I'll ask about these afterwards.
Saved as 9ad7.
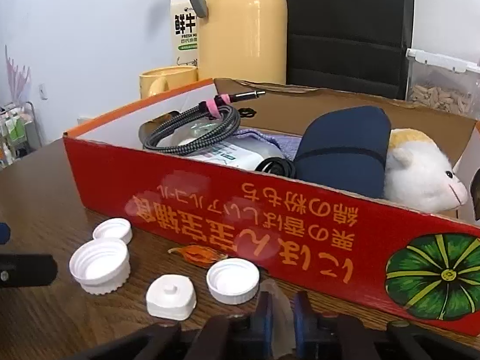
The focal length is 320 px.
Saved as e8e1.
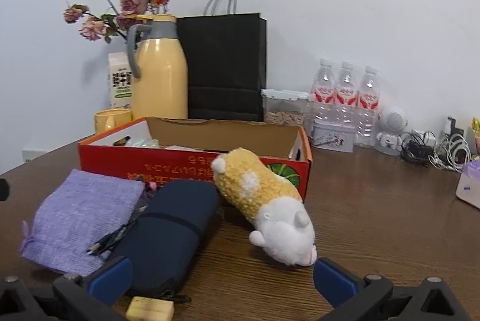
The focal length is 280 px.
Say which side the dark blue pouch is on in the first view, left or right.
Right.
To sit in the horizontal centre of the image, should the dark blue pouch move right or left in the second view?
Right.
